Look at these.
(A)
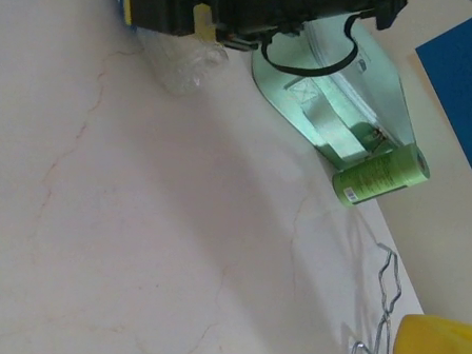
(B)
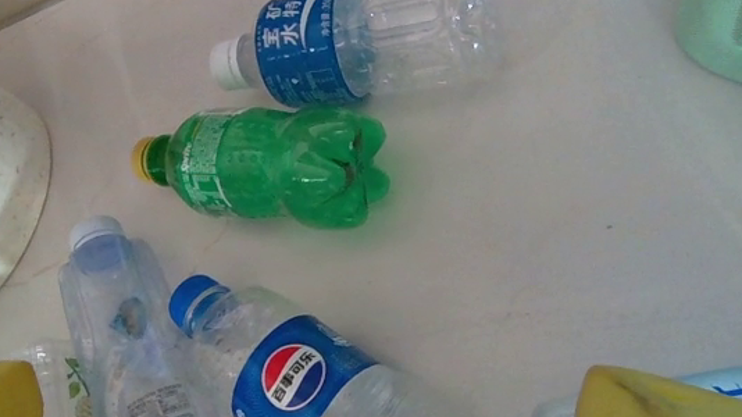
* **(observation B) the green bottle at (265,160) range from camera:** 0.26 meters
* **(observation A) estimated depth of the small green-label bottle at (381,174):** 0.51 meters
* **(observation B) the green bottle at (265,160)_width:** 0.05 meters
